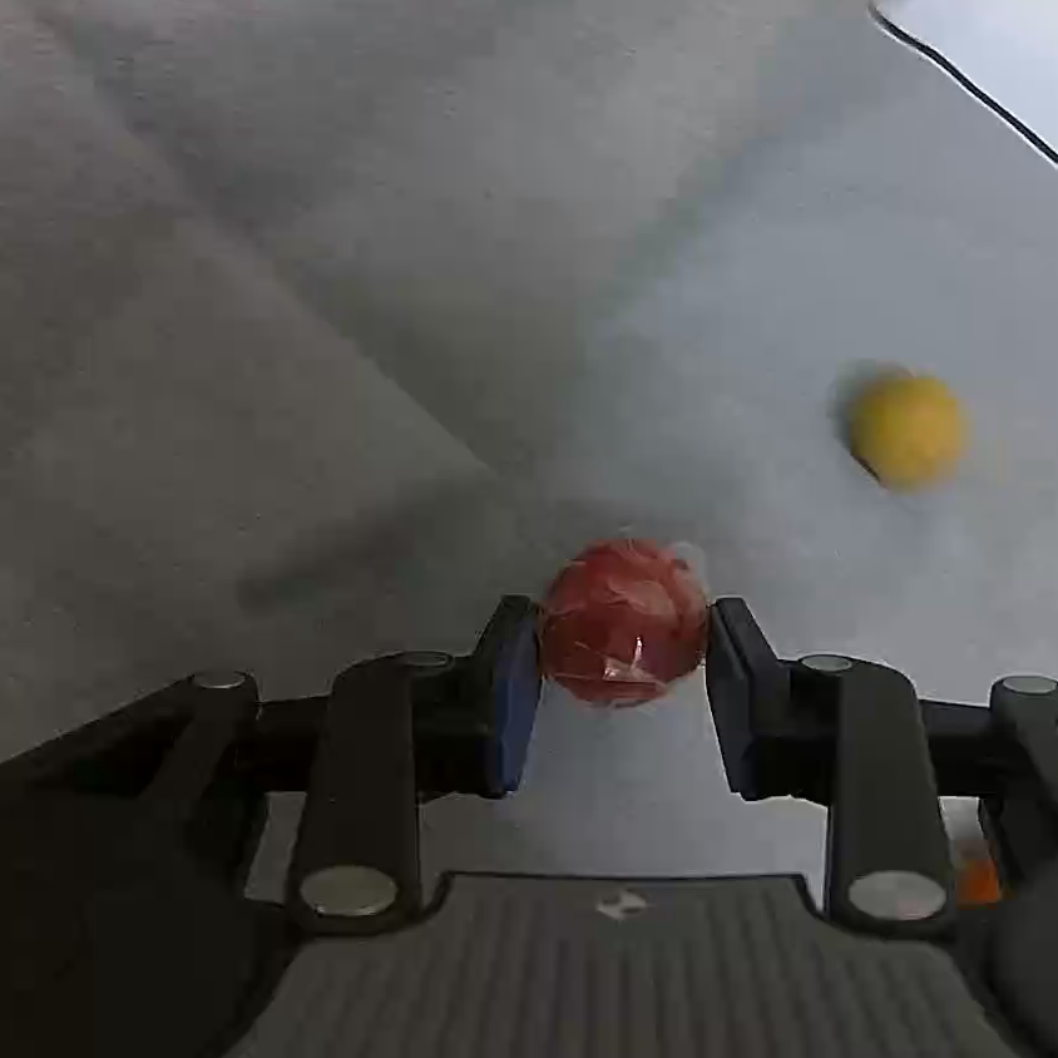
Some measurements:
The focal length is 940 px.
### From this photo, how wide is the yellow ball fruit at pixel (904,429)?
[a] 1.1 cm
[b] 1.9 cm
[c] 5.7 cm
[d] 3.3 cm
d

### Out of the yellow ball fruit at pixel (904,429) and the small red fruit at pixel (626,623), which one is the farther away?
[a] the yellow ball fruit
[b] the small red fruit
a

### Estimate how far the yellow ball fruit at pixel (904,429) lies from the small red fruit at pixel (626,623) in the physical scene.
[a] 16.1 cm
[b] 5.0 cm
[c] 7.4 cm
[d] 10.9 cm
d

